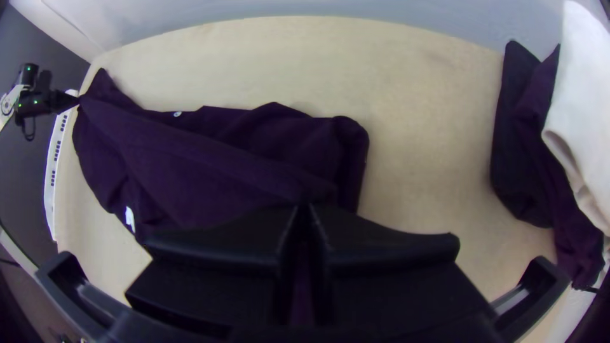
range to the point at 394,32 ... 0.196 m.
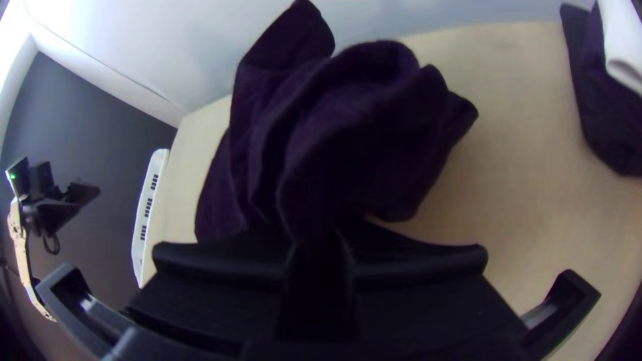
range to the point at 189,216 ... 0.405 m.
